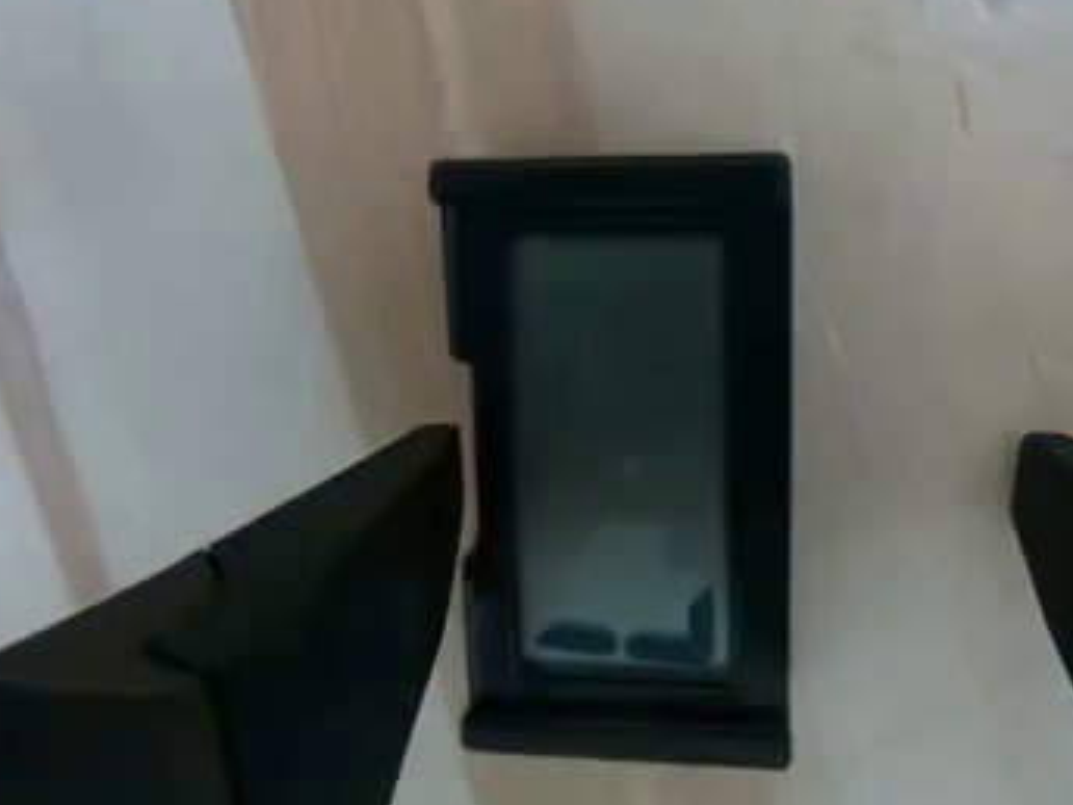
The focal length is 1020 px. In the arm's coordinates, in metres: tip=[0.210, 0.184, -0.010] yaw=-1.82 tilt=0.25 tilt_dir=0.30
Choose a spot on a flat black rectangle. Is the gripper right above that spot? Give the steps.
Flat black rectangle: at (609, 457)
Where the gripper would land: (746, 472)
Offset right in the image ≈ -0.015 m
Offset up in the image ≈ 0.001 m
Image right, in the arm's axes = (cos(yaw), sin(yaw)) = (cos(-1.82), sin(-1.82)) = (-0.247, -0.969)
Image up, in the arm's axes = (-sin(yaw), cos(yaw)) = (0.969, -0.247)
Move = offset right × image right + offset up × image up = -0.015 × (-0.247, -0.969) + 0.001 × (0.969, -0.247) = (0.005, 0.014) m
Target = tip + move = (0.210, 0.184) + (0.005, 0.014) = (0.215, 0.198) m
Distance to move = √(0.005² + 0.014²) = 0.015 m
Lined up (within 0.02 m)? 0.015 < 0.02, so yes
